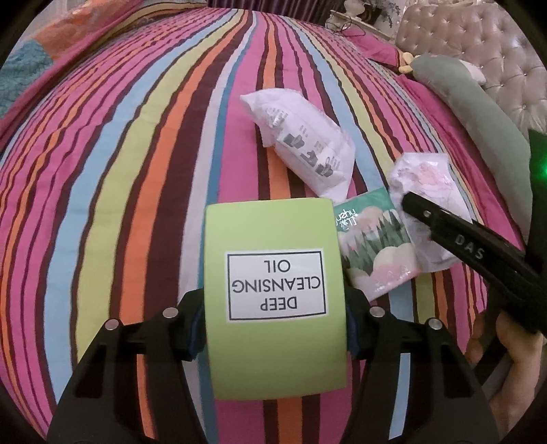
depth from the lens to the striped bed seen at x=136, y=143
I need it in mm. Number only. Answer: 152
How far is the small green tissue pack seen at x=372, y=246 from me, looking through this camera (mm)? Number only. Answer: 131
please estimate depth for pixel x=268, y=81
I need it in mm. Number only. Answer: 243
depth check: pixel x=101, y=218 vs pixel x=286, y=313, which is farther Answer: pixel x=101, y=218
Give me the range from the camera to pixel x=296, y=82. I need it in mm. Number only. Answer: 260
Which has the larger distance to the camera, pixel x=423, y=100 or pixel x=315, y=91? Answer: pixel x=423, y=100
